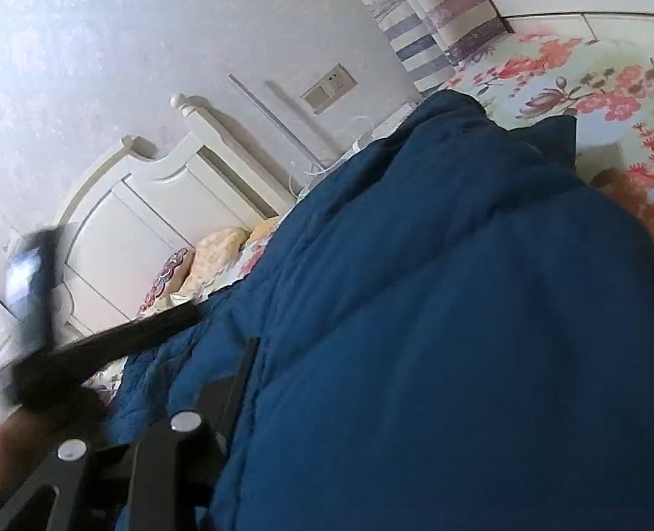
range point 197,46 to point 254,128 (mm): 366
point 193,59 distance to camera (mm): 1141
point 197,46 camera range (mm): 1115
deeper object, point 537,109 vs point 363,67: point 363,67
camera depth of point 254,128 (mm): 1278
